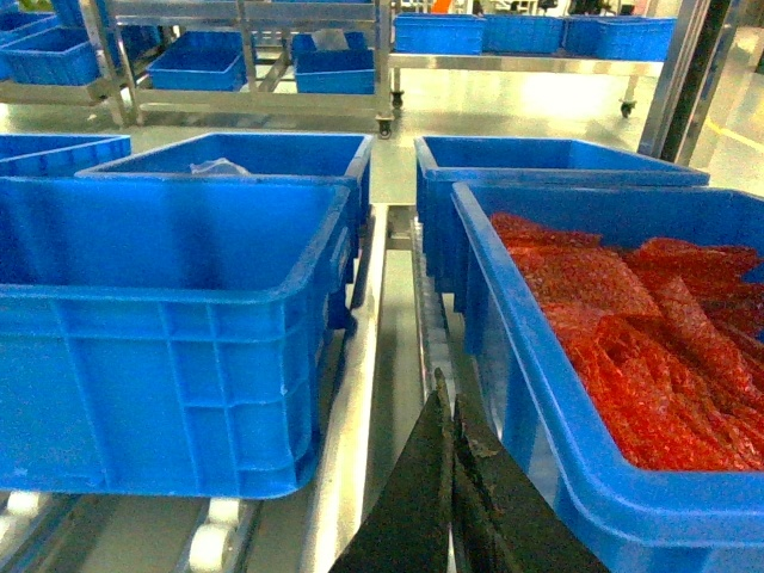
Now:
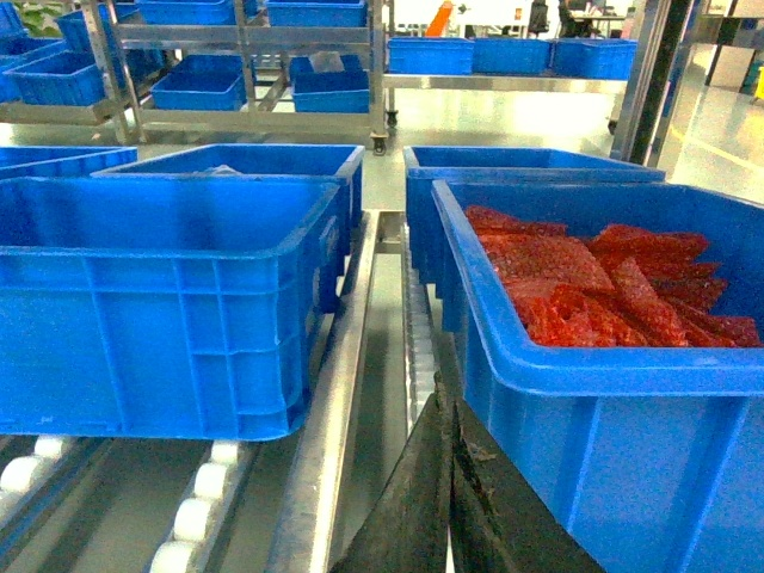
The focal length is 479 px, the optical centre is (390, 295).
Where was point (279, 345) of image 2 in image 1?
[286, 395]
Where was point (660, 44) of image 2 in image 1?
[703, 26]
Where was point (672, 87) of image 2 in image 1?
[712, 73]
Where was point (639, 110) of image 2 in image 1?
[675, 98]
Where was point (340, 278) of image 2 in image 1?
[350, 286]
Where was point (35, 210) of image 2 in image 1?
[15, 212]
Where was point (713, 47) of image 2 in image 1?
[759, 30]
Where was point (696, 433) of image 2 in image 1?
out of view
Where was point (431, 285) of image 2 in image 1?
[448, 295]
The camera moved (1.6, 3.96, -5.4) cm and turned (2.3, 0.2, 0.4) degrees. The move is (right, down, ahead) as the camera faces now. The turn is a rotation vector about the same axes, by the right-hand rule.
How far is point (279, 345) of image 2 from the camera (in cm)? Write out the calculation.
Match in image 1: (286, 395)
Lens distortion: small
With the camera's turn undone = (286, 395) rotated by (-2.3, -0.2, -0.4) degrees = (284, 416)
Disparity in y = 416 - 345 = 71 px
Pixels from centre = 416 - 295 = 121 px
Depth = (focal length * move down - pixels from centre * move ahead) / disparity = (479 * 3.96 - 121 * (-5.4)) / 71 = (1896.84 - (-653.4)) / 71 = 2550.24 / 71 = 35.9 cm
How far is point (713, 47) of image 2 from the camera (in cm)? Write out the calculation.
Match in image 1: (759, 30)
Lens distortion: small
With the camera's turn undone = (759, 30) rotated by (-2.3, -0.2, -0.4) degrees = (747, 53)
Disparity in x = 747 - 713 = 34 px
Pixels from centre = 747 - 390 = 357 px
Depth = (focal length * move right - pixels from centre * move ahead) / disparity = (479 * 1.6 - 357 * (-5.4)) / 34 = (766.4 - (-1927.8)) / 34 = 2694.2 / 34 = 79.2 cm
